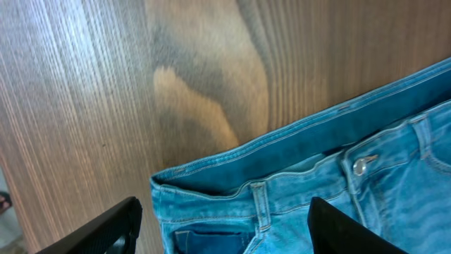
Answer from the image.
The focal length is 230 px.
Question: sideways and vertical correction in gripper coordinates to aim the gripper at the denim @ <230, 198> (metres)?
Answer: 0.005 to the right and 0.080 down

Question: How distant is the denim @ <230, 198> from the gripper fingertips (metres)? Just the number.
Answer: 0.121

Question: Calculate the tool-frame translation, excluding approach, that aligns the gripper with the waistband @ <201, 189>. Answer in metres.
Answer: 0.023 to the left and 0.075 down

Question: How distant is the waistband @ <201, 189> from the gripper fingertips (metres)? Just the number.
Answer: 0.125

